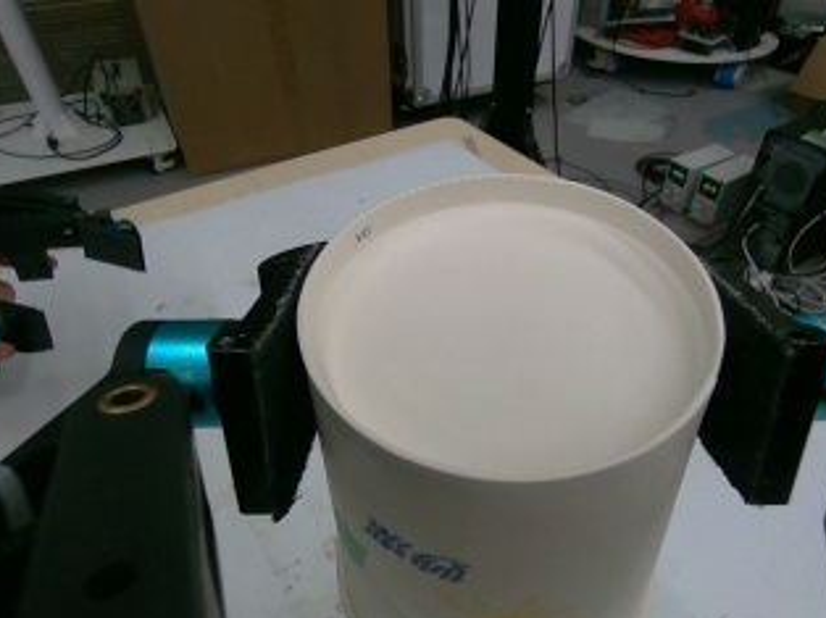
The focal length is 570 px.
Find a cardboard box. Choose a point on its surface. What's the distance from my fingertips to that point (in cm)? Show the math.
Where the fingertips would meet: pixel (494, 348), depth ~ 11.2 cm
Cardboard box: pixel (274, 72), depth ~ 182.5 cm
Ahead = object depth - fingertip depth = 182.5 - 11.2 = 171.3 cm
Right of the fingertips ~ -56.8 cm
Down from the fingertips ~ -78.3 cm
Distance = sqrt(ahead**2 + right**2 + down**2) = sqrt(171.3**2 + (-56.8)**2 + (-78.3)**2) = 196.7 cm
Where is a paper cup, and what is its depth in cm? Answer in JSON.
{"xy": [514, 335], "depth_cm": 8.2}
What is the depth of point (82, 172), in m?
1.944
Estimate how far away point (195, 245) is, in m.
0.513
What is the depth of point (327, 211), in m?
0.558
